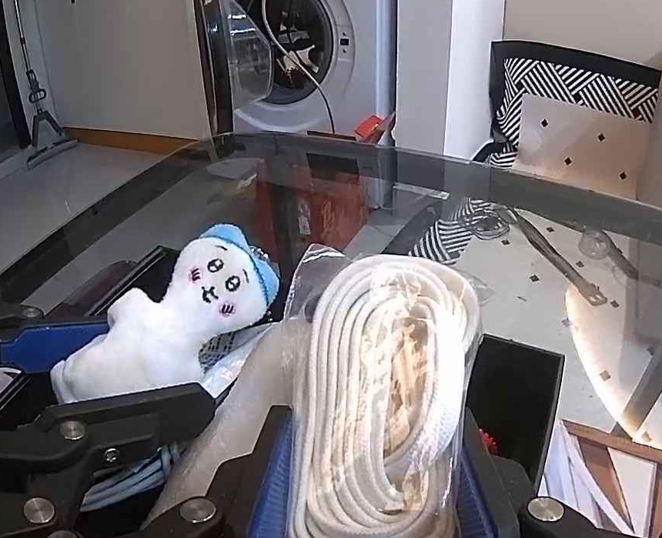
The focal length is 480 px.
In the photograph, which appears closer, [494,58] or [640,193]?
[640,193]

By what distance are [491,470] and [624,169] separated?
1.574 meters

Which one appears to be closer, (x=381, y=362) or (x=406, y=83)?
(x=381, y=362)

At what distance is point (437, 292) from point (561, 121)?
149.2cm

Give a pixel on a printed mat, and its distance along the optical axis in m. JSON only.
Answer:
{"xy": [640, 467], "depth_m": 0.172}

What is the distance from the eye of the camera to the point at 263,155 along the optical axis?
1.655 feet

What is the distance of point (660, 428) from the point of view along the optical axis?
20.2 cm

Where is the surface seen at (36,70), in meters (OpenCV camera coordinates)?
(-1.419, -0.970, 1.793)

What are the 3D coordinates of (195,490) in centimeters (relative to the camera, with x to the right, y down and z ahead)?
(-4.0, 6.2, 12.0)

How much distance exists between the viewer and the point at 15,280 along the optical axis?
345 mm

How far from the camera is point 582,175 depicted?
4.606 feet

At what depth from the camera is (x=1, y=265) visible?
1228mm

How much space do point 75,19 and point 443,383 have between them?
213.4 cm

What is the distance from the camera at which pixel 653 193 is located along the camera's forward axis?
0.955 metres

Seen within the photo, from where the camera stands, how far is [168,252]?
210 mm

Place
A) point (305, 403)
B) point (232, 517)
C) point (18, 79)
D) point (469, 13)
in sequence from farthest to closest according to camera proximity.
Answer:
point (18, 79) → point (469, 13) → point (305, 403) → point (232, 517)

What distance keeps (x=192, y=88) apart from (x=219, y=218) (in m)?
1.287

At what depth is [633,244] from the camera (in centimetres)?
36.6
